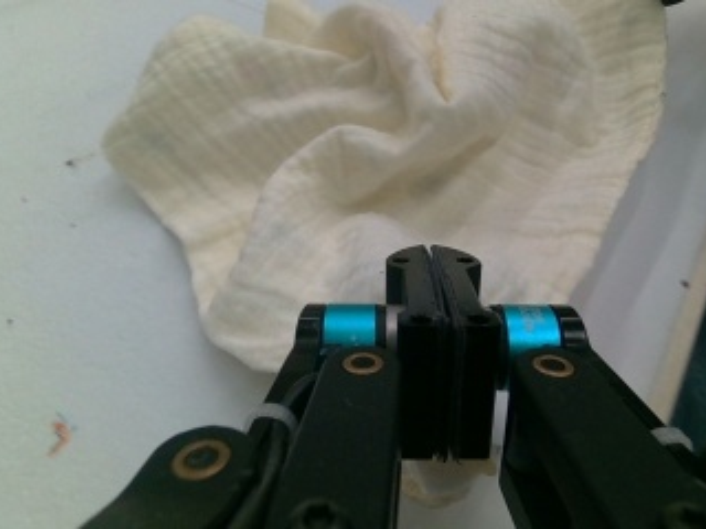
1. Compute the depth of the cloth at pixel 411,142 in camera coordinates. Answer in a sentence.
It's 17.7 cm away.
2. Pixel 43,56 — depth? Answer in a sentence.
Its depth is about 30.3 cm.
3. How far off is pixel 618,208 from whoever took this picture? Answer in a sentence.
That's 20.5 cm.
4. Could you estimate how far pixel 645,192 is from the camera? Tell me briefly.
Looks like 21.1 cm.
